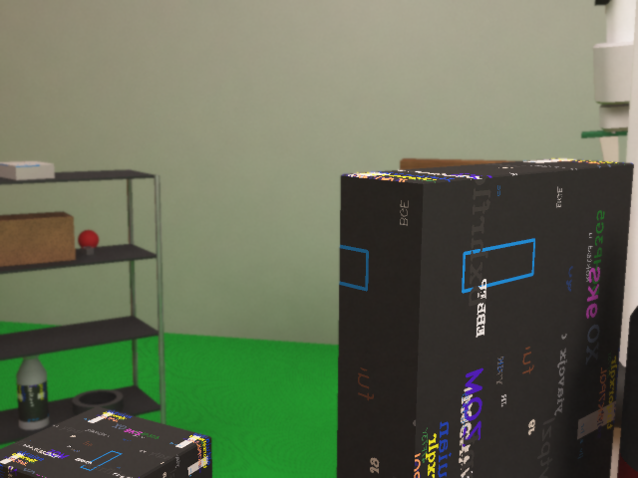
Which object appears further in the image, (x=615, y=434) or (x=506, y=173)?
(x=615, y=434)

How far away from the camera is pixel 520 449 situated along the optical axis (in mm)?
423

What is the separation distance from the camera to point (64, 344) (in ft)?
5.028

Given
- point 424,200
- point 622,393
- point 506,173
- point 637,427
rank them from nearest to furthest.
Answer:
point 424,200
point 506,173
point 637,427
point 622,393

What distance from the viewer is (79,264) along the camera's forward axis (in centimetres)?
150.0

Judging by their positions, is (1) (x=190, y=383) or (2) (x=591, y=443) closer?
(2) (x=591, y=443)

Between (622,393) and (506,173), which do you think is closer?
(506,173)

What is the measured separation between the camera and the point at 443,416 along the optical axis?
14.58 inches

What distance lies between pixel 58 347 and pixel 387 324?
1.280 metres

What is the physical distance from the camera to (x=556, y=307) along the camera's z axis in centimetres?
42.9

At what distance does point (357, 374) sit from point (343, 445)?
0.041 metres

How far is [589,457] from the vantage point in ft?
1.572

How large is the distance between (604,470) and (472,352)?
0.598 ft

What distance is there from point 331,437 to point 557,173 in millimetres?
1979

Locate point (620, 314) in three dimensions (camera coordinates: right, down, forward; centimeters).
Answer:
(18.5, 4.6, 48.3)

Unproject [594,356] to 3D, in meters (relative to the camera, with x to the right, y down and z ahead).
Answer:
(0.164, 0.070, 0.467)

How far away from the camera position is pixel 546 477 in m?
0.446

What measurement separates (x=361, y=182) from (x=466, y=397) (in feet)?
0.383

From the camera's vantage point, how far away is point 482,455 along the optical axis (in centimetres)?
39.8

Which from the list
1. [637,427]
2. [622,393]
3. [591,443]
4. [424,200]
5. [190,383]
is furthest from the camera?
[190,383]

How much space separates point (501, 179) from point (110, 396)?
1.437m

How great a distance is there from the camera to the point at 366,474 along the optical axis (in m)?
0.385

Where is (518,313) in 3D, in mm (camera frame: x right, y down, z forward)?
(103, 38, 404)
